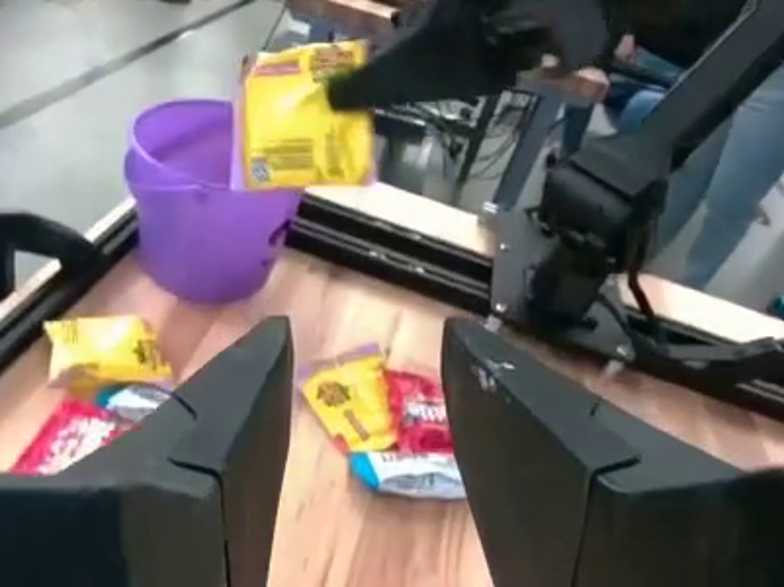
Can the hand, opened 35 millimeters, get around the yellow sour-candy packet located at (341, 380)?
Nope.

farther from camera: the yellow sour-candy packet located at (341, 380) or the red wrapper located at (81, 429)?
That would be the yellow sour-candy packet.

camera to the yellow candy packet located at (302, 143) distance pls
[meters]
About 0.32 meters.

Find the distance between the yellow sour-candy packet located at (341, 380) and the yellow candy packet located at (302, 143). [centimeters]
I get 20 centimeters.

